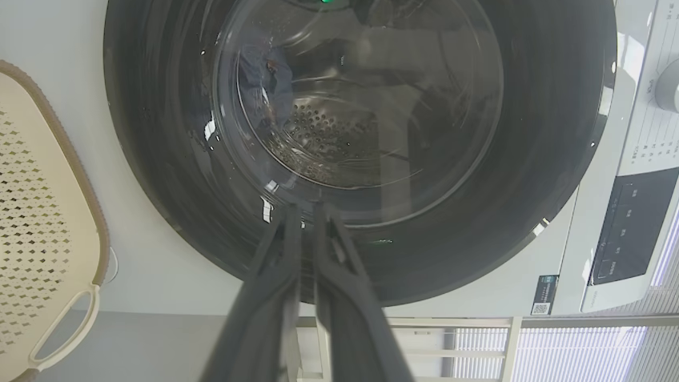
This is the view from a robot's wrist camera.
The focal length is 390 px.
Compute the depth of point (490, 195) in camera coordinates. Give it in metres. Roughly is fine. About 0.41 metres from the camera.
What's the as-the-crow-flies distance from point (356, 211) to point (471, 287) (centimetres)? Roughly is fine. About 17 centimetres, straight-line.
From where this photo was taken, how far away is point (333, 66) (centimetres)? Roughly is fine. 39 centimetres or so.
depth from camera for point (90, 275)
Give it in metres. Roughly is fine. The camera is 0.46 metres from point (90, 275).
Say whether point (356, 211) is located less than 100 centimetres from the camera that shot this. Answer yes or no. Yes
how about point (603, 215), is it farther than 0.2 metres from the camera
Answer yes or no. Yes
